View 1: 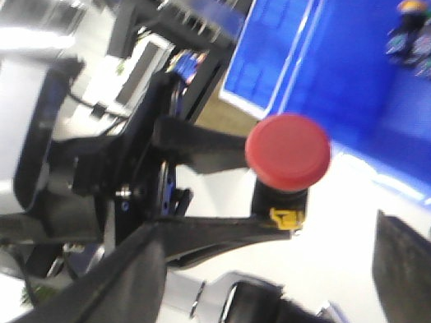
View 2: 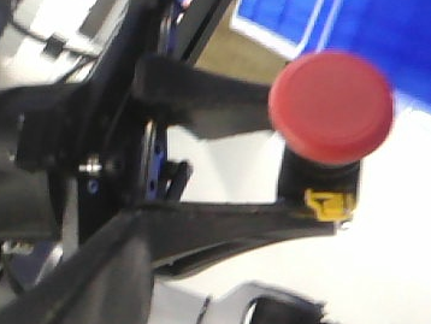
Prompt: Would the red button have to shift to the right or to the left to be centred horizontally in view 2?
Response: Left

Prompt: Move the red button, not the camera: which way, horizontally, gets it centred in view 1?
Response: Left

